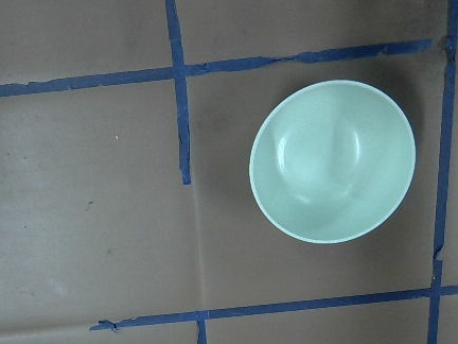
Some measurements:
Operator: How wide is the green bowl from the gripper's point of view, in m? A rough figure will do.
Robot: 0.13 metres.
